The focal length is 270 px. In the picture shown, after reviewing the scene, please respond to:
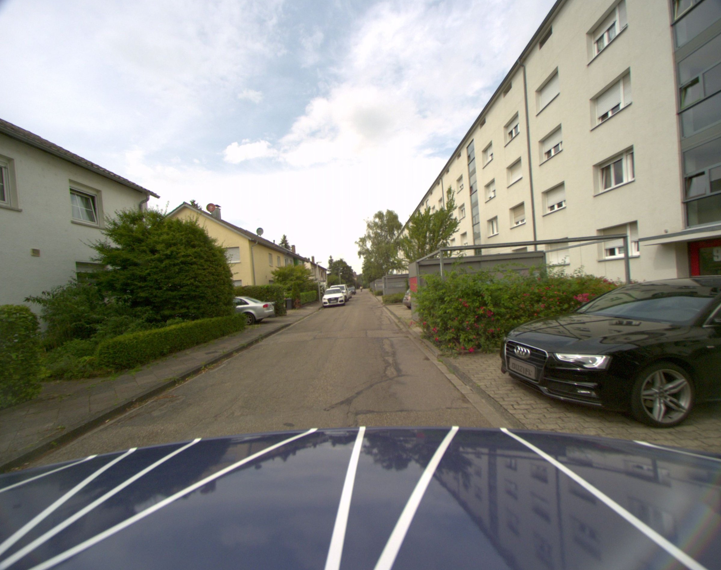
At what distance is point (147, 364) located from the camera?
6.37 meters

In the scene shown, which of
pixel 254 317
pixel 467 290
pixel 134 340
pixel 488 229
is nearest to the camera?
pixel 467 290

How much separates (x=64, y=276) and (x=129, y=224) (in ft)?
8.14

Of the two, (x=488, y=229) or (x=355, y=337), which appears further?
(x=488, y=229)

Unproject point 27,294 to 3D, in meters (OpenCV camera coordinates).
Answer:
(-9.06, 0.27, 7.55)

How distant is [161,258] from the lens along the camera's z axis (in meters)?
7.85

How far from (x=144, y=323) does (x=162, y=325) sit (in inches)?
21.2

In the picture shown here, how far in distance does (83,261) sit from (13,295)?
2155 millimetres

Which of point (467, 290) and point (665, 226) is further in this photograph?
point (665, 226)

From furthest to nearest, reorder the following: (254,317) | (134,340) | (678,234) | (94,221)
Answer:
(254,317) → (94,221) → (678,234) → (134,340)

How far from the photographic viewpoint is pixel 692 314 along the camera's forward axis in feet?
12.6

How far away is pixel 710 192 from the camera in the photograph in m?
8.77

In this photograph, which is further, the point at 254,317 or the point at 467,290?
the point at 254,317

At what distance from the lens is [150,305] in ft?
26.0

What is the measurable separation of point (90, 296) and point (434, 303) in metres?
8.62

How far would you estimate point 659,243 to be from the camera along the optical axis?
868 centimetres

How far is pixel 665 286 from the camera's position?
9166 millimetres

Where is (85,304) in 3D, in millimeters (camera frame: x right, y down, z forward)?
(-7118, 507, 7160)

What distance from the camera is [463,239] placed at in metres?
27.9

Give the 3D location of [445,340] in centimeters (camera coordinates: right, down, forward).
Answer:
(202, 131, 645)

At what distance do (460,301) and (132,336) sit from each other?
8.42 m

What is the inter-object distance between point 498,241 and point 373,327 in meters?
14.5

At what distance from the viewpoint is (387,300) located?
71.3ft
